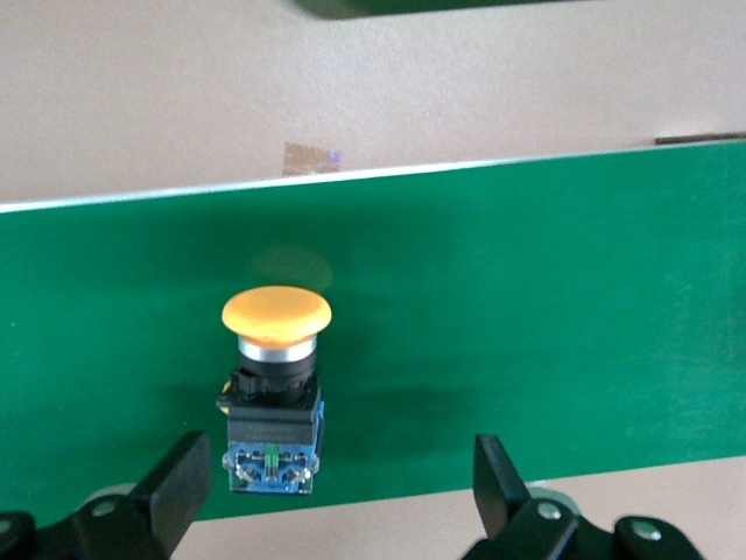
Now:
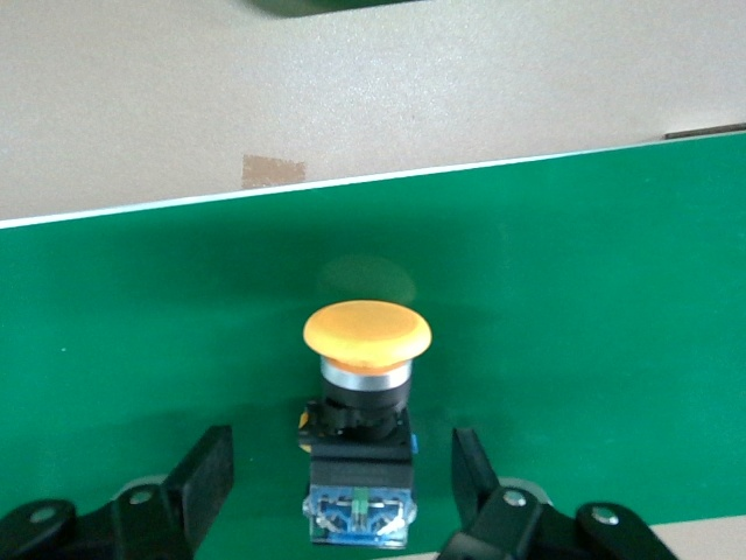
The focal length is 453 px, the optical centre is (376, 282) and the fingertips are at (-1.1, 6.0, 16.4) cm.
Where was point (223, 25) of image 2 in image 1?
[272, 24]
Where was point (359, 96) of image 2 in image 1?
[392, 93]
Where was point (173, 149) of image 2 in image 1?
[220, 136]
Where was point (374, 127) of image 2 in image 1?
[404, 122]
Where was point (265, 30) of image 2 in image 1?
[310, 31]
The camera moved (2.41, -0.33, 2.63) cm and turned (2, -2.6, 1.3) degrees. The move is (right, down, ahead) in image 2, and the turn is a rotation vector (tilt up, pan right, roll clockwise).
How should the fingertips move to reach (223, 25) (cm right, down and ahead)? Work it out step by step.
In image 1: (272, 24)
Lens distortion: small
Without the rotation = (272, 24) rotated by (-2, 2.6, -1.3) degrees = (290, 49)
Disparity in x = 290 - 223 = 67 px
Pixels from centre = 290 - 376 = -86 px
Depth = (focal length * move right - pixels from centre * move ahead) / disparity = (453 * 2.41 - (-86) * 2.63) / 67 = (1091.73 - (-226.18)) / 67 = 1317.91 / 67 = 19.7 cm
Right of the camera = (x - centre x) * depth / focal length = (223 - 376) * 19.7 / 453 = -6.7 cm
Down from the camera = (y - centre y) * depth / focal length = (25 - 282) * 19.7 / 453 = -11.2 cm
From the fingertips = (right, down, depth) - fingertips = (-6.7, -11.2, 19.7) - (-1.1, 6.0, 16.4) = (-5.6, -17.2, 3.3) cm
Between the fingers? no
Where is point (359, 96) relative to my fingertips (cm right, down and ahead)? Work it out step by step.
In image 1: (392, 93)
Lens distortion: small
Without the rotation = (392, 93) rotated by (-2, 2.6, -1.3) degrees = (408, 110)
Disparity in x = 408 - 359 = 49 px
Pixels from centre = 408 - 376 = 32 px
Depth = (focal length * move right - pixels from centre * move ahead) / disparity = (453 * 2.41 - 32 * 2.63) / 49 = (1091.73 - 84.16) / 49 = 1007.57 / 49 = 20.6 cm
Right of the camera = (x - centre x) * depth / focal length = (359 - 376) * 20.6 / 453 = -0.8 cm
Down from the camera = (y - centre y) * depth / focal length = (96 - 282) * 20.6 / 453 = -8.5 cm
From the fingertips = (right, down, depth) - fingertips = (-0.8, -8.5, 20.6) - (-1.1, 6.0, 16.4) = (0.3, -14.5, 4.2) cm
Between the fingers? no
